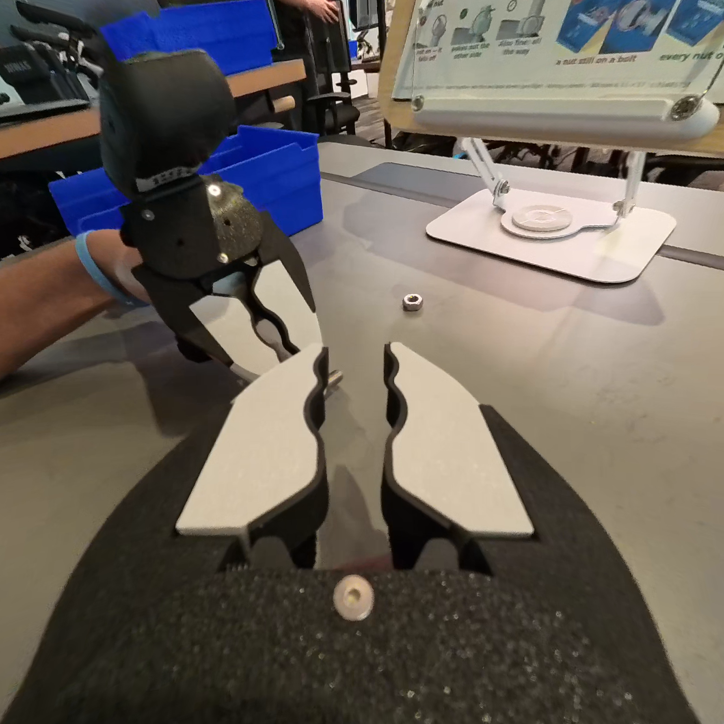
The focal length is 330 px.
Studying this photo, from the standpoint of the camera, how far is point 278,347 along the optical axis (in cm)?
28.6

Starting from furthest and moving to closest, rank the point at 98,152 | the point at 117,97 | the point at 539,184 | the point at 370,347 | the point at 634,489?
the point at 98,152, the point at 539,184, the point at 370,347, the point at 634,489, the point at 117,97

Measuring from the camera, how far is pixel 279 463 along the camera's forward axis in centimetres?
7.4

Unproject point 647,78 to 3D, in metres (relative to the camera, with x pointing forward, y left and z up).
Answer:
(0.214, -0.179, 0.178)

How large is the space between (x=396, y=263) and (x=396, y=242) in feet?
0.164

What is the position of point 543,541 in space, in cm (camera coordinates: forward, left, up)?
(6.0, -3.3, -3.3)

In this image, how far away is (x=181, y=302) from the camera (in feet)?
0.606

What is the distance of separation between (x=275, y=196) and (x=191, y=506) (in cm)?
42.3

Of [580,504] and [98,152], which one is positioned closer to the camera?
[580,504]

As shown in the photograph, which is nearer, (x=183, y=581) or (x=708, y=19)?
(x=183, y=581)

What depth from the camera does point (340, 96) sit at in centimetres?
154.6

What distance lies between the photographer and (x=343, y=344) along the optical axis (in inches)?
11.34

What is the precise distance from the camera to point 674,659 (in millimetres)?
130

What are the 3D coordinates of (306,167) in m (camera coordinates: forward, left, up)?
(0.418, 0.072, 0.245)

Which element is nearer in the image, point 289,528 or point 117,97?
point 289,528

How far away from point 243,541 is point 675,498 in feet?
0.719

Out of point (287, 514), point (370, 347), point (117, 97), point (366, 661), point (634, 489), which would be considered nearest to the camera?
point (366, 661)

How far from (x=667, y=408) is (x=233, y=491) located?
0.260 metres

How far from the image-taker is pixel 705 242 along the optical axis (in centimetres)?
32.7

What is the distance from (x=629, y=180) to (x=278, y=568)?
0.379 m

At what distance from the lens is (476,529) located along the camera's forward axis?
0.062m

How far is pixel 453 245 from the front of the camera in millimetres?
386

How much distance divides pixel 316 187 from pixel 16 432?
0.408 metres
